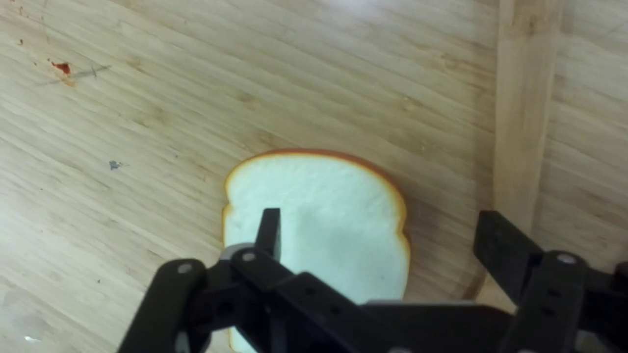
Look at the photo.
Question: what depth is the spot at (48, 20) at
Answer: Around 8.8 inches.

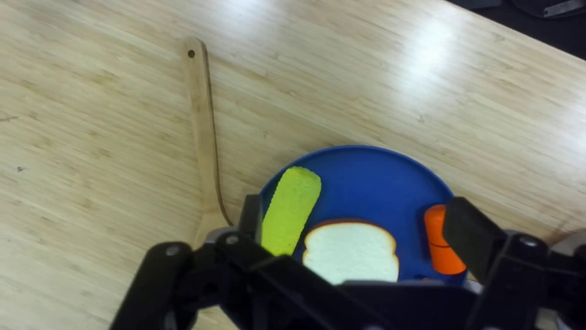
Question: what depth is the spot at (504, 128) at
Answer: Around 13.2 inches.

